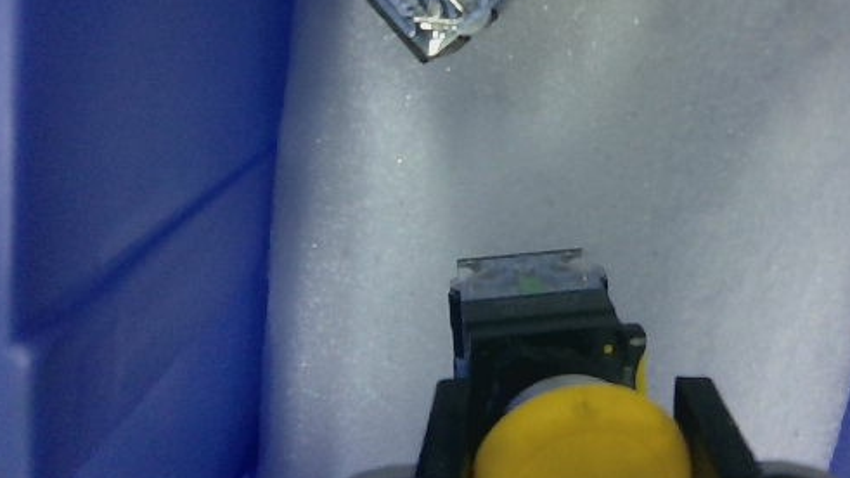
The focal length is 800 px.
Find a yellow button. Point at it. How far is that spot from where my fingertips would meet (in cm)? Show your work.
Where the fingertips would meet: pixel (572, 429), depth ≈ 16.0 cm
Yellow button: pixel (584, 468), depth ≈ 12.7 cm
Ahead = object depth - fingertip depth = 12.7 - 16.0 = -3.3 cm
Right of the fingertips ≈ -0.1 cm
Down from the fingertips ≈ -0.6 cm
Total distance = sqrt(ahead^2 + right^2 + down^2) = sqrt((-3.3)^2 + (-0.1)^2 + (-0.6)^2) = 3.4 cm
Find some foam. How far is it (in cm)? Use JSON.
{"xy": [700, 111], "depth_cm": 20.9}
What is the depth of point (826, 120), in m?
0.21
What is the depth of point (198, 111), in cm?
15.8
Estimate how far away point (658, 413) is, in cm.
13.4
